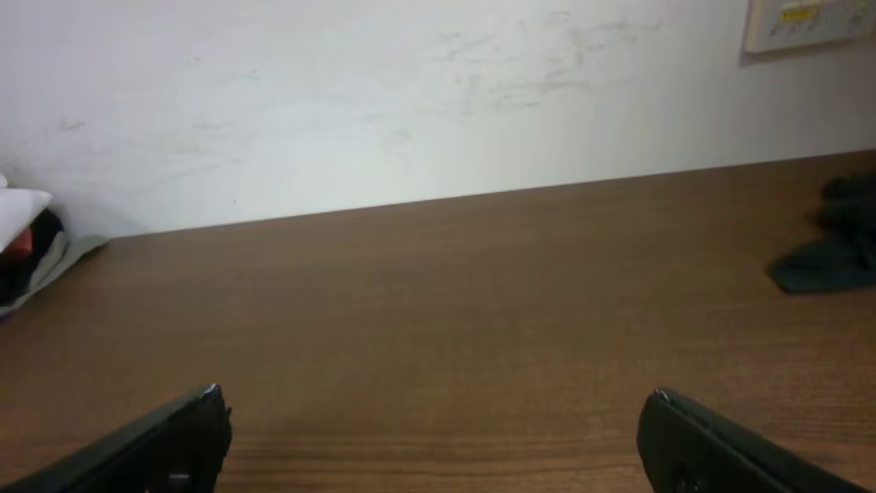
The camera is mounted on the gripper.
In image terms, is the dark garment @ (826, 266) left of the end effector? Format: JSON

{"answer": false}

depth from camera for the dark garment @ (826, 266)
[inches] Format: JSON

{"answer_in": 14.7}

